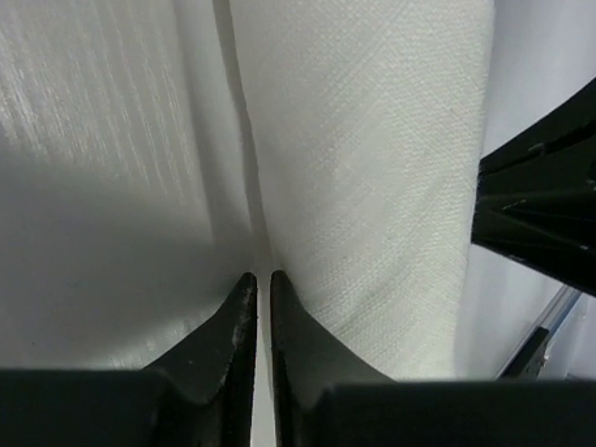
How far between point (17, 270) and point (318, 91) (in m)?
0.071

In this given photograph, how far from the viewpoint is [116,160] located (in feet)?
0.344

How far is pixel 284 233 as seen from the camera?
13.1 cm

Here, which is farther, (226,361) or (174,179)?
(174,179)

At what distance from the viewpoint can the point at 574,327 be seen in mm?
664

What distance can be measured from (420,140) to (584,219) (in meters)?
0.086

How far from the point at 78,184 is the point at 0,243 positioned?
18 mm

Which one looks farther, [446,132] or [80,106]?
[446,132]

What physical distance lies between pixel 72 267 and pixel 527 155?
13.6cm

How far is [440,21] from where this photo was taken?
0.343ft

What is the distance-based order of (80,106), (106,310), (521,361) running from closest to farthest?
(80,106) < (106,310) < (521,361)

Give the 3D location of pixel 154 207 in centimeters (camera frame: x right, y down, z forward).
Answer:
(-3.3, -0.4, 11.6)

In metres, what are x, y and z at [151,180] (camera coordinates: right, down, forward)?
(-0.033, -0.010, 0.113)

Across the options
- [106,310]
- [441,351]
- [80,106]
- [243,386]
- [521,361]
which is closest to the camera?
[243,386]

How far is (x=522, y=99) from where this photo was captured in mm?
270

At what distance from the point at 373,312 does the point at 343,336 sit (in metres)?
0.010

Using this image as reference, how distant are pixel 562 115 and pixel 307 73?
0.092 meters

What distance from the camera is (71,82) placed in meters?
0.092

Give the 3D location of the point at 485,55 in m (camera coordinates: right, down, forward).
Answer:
(0.041, -0.037, 0.114)

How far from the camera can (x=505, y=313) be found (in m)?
0.397

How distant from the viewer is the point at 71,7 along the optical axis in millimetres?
87

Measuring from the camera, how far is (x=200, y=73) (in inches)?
4.46
